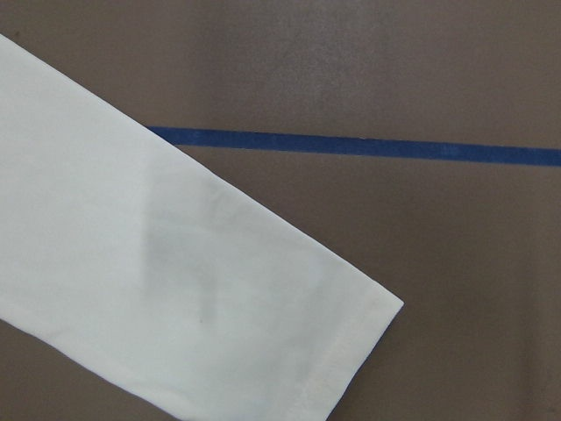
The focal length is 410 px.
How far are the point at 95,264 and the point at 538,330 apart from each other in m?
0.25

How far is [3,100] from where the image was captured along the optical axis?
23.9 cm

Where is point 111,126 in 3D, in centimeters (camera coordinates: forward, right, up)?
(23.5, -9.8, 4.8)

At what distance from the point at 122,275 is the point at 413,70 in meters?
0.20

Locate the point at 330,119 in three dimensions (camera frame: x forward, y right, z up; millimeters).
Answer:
(235, 29, 52)

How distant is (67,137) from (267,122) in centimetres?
11.7

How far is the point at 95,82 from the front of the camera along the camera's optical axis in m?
0.24

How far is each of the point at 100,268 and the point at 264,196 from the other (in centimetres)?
10.0

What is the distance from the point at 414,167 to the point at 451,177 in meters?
0.02

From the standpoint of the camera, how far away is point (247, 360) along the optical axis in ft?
0.72

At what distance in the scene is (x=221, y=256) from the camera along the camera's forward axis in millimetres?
226

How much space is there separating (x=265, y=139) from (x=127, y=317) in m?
0.13

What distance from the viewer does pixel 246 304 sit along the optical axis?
0.22 meters

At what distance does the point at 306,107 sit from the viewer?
236 mm

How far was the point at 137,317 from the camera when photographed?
22.4 cm

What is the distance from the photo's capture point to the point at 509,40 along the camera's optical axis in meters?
0.24

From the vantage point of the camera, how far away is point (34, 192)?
23.3 cm

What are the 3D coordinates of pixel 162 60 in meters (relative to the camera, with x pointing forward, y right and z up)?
(0.240, -0.071, 0.088)
